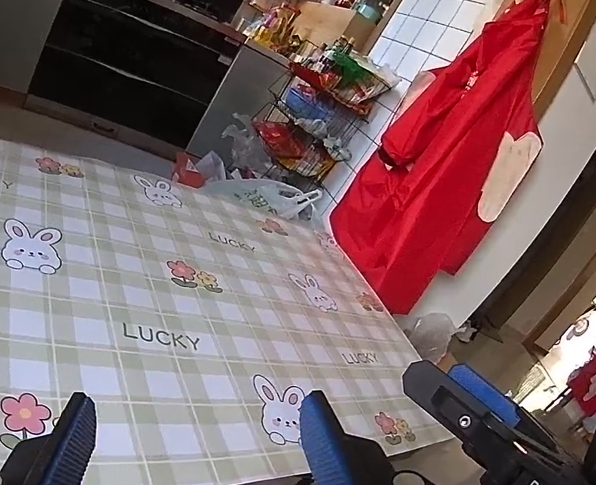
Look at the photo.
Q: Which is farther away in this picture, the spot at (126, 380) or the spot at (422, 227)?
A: the spot at (422, 227)
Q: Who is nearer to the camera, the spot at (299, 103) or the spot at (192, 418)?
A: the spot at (192, 418)
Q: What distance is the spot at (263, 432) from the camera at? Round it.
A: 42 centimetres
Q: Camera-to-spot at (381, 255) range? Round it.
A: 115 centimetres
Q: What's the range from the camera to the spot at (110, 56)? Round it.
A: 186 centimetres
